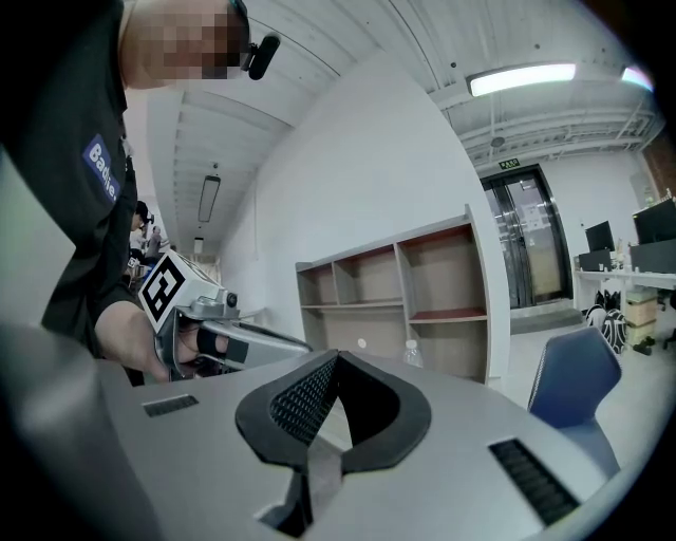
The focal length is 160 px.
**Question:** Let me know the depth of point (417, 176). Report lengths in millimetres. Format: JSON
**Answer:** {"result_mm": 569}

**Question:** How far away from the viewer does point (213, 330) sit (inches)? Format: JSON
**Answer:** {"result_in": 4.5}

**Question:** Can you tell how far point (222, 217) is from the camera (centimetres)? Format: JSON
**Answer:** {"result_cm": 265.8}

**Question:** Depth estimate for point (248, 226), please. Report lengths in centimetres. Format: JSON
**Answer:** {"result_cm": 192.9}

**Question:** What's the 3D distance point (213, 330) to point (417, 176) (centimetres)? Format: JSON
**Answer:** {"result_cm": 77.5}

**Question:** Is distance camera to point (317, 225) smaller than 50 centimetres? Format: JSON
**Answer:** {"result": false}

